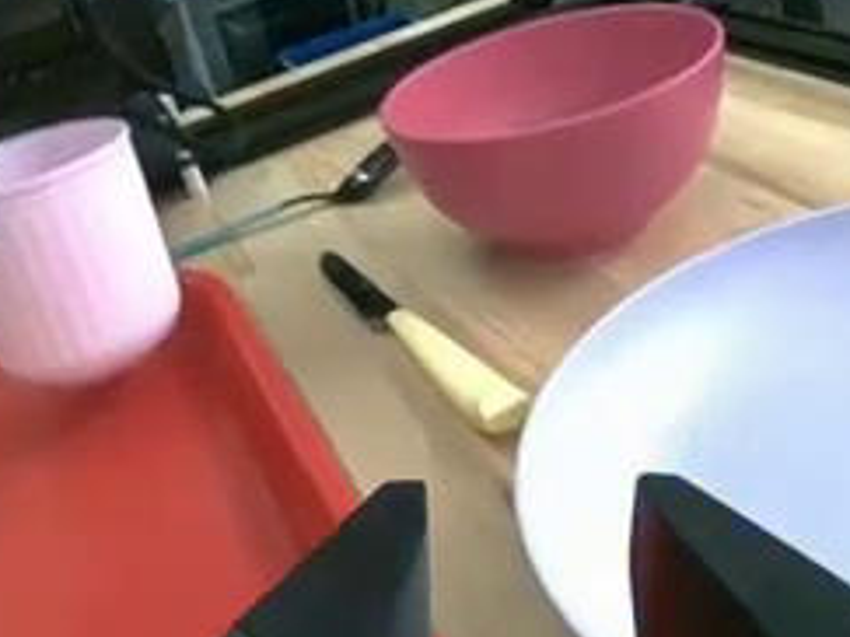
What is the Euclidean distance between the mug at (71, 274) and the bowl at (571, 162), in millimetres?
205
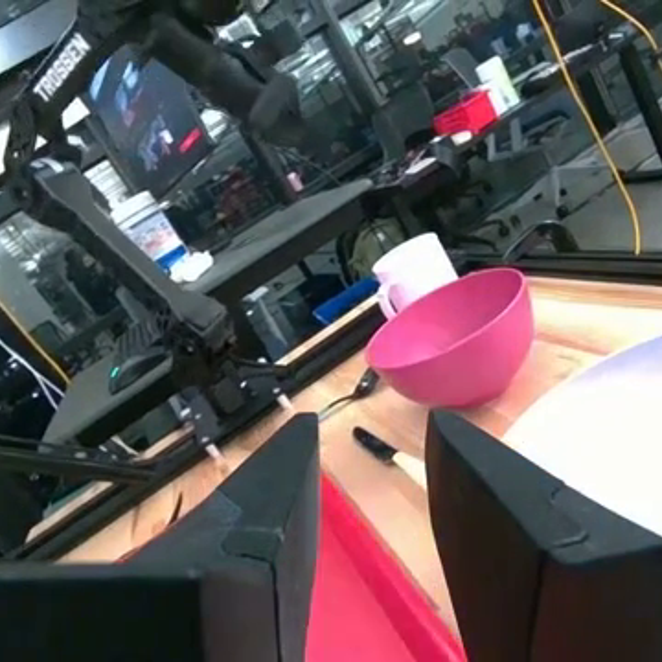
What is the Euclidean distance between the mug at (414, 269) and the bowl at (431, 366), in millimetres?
232
